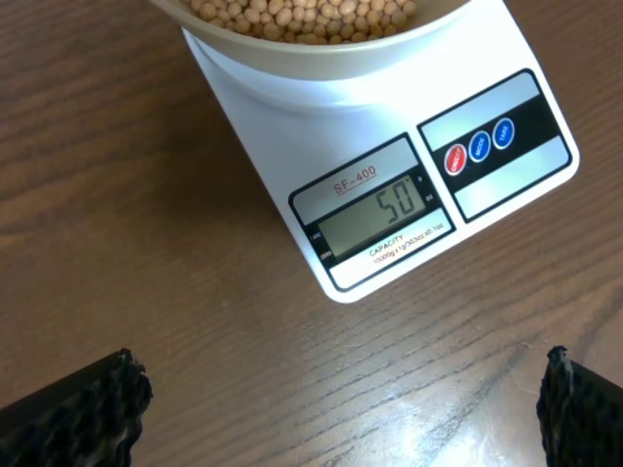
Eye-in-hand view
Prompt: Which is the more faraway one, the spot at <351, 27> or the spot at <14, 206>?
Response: spot at <14, 206>

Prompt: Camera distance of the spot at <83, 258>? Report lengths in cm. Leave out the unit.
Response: 22.2

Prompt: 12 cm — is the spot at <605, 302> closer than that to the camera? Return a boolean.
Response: False

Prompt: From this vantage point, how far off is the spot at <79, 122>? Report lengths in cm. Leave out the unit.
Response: 22.1

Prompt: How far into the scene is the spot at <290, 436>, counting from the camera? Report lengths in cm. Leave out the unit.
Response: 21.7

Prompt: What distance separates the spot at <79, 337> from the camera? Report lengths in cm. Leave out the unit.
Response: 22.3

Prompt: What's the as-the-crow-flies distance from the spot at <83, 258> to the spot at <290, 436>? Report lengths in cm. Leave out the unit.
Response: 13.8

